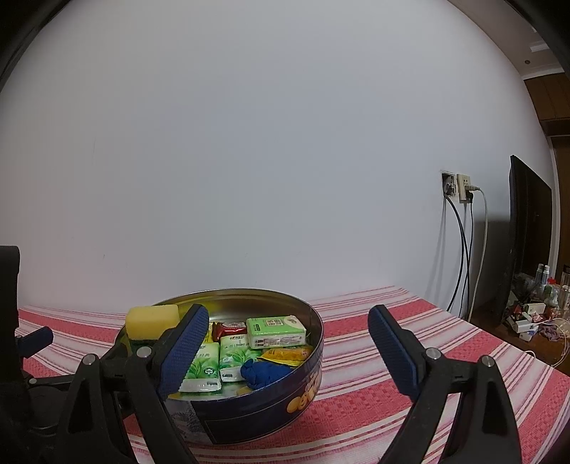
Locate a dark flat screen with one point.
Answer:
[527,232]

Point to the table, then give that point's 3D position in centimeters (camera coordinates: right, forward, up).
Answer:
(454,341), at (26.2, 23.7, -15.3)

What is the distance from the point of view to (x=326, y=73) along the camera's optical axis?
1.275 ft

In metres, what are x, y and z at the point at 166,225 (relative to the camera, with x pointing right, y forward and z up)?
(-0.220, 0.369, 0.030)

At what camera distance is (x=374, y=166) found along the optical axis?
43.9cm

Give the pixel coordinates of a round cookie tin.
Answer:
(271, 403)

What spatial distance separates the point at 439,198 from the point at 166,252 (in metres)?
0.692

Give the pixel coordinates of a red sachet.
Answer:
(230,329)

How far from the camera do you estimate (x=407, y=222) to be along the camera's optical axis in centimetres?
48.1

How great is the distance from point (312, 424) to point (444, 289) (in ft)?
2.049

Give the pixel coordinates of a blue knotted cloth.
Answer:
(265, 373)

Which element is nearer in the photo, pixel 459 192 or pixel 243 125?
pixel 243 125

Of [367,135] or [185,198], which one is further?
[367,135]

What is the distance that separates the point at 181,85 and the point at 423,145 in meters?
0.607

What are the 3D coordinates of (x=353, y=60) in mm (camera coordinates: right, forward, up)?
(176, 397, 459)

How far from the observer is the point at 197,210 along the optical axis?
37.7 cm

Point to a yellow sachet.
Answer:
(287, 354)

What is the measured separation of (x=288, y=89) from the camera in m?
0.375

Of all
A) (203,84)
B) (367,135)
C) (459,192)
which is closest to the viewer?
(203,84)

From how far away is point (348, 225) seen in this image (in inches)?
17.45

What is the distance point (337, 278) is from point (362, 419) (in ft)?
1.037

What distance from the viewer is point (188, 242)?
1.252 ft

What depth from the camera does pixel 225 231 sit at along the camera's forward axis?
39.3 centimetres
